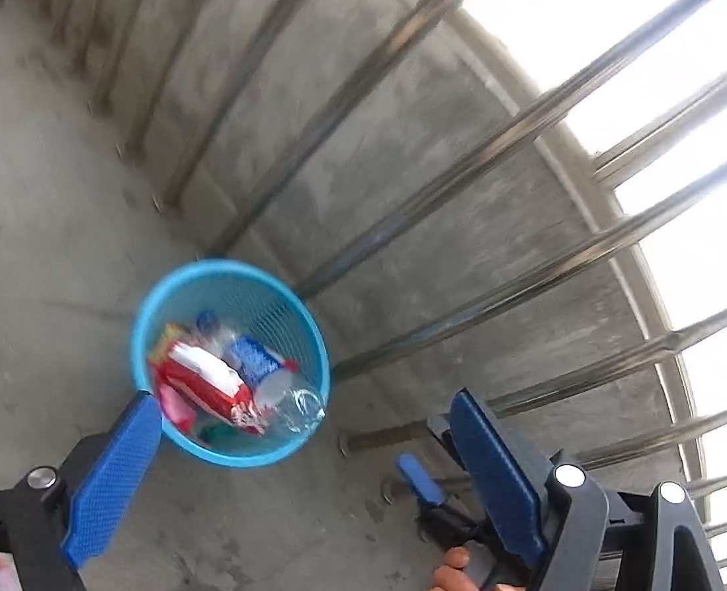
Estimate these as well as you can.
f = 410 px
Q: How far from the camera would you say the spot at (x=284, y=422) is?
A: The z-distance from the camera to the spot at (x=284, y=422) is 48.4 centimeters.
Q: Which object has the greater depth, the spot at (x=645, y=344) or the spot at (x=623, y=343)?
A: Of the spot at (x=645, y=344) and the spot at (x=623, y=343), the more distant from the viewpoint is the spot at (x=623, y=343).
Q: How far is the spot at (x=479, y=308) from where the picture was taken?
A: From the lens, the spot at (x=479, y=308) is about 48.3 centimeters away.
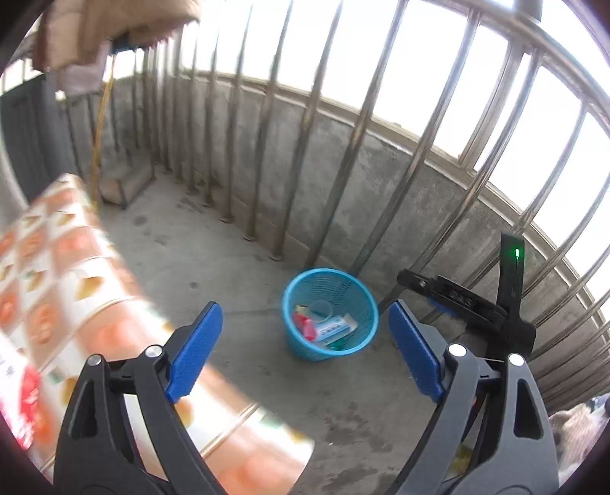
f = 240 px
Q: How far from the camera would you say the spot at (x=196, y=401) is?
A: The z-distance from the camera to the spot at (x=196, y=401) is 16.8 centimeters.
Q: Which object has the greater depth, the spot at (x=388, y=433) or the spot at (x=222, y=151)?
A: Of the spot at (x=388, y=433) and the spot at (x=222, y=151), the more distant from the viewpoint is the spot at (x=222, y=151).
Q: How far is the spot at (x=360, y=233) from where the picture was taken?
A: From the lens, the spot at (x=360, y=233) is about 81.5 centimeters away.
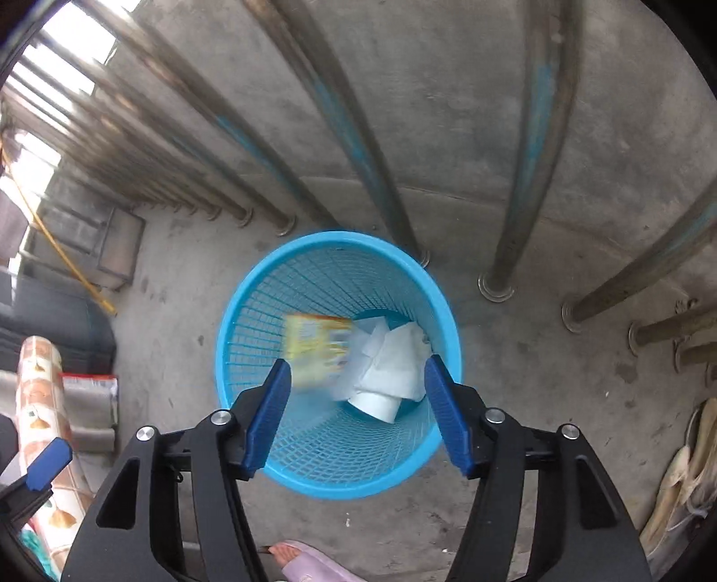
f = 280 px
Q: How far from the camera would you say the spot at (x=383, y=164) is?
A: The z-distance from the camera to the spot at (x=383, y=164) is 24.1 centimeters.
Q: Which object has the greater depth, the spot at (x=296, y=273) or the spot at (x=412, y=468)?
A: Of the spot at (x=296, y=273) and the spot at (x=412, y=468), the more distant from the viewpoint is the spot at (x=296, y=273).
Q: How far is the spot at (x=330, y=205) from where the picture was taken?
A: From the lens, the spot at (x=330, y=205) is about 54.9 centimeters away.
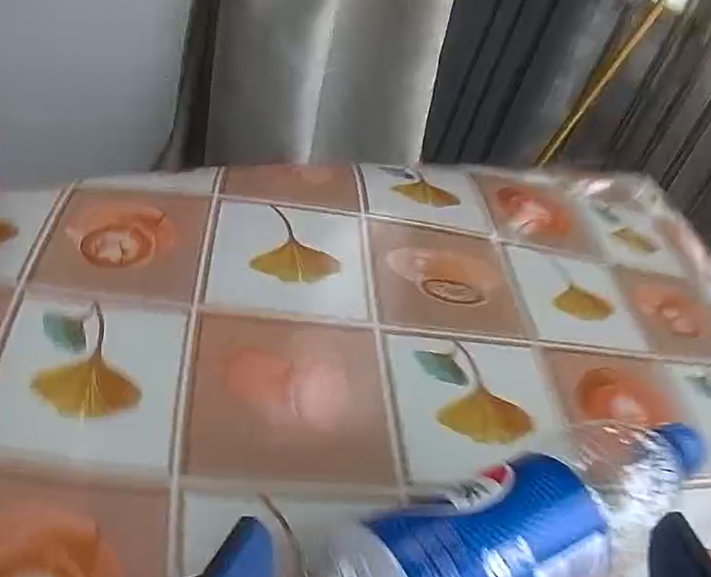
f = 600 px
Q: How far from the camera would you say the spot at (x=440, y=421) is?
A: The z-distance from the camera to the spot at (x=440, y=421) is 28.4 centimeters.
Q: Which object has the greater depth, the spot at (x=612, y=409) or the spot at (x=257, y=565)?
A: Of the spot at (x=612, y=409) and the spot at (x=257, y=565), the more distant from the viewpoint is the spot at (x=612, y=409).
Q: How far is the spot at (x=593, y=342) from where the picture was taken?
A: From the lens, the spot at (x=593, y=342) is about 35.9 centimeters away.
